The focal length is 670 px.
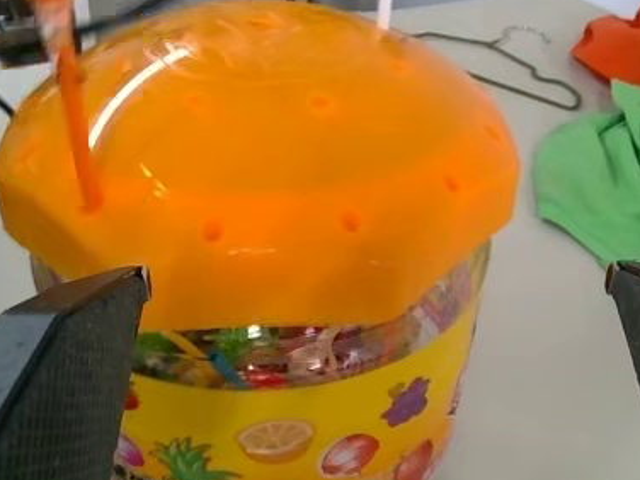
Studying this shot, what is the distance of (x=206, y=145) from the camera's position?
0.156 m

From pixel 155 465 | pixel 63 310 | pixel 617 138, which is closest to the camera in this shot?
pixel 63 310

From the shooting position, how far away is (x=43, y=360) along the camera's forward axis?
70mm

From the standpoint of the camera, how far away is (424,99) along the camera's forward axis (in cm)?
17.3

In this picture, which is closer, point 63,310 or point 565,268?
point 63,310

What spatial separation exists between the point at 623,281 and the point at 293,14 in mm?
136

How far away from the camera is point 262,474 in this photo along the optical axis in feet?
0.633

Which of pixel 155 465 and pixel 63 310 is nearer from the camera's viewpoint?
pixel 63 310

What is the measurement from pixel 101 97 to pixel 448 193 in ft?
0.295

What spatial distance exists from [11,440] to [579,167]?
53.2 centimetres

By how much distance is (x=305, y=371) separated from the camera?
0.173 metres

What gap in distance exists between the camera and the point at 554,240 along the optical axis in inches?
18.48

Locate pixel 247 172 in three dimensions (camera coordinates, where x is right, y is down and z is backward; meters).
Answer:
(-0.016, -0.015, -0.153)

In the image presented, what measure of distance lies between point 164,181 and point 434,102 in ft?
0.236

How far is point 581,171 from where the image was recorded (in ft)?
1.731

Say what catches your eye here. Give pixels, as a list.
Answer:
- wire hanger (504, 77)

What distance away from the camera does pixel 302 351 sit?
17.0 centimetres

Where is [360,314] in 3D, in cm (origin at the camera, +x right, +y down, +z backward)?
(0.9, 1.8, -16.1)
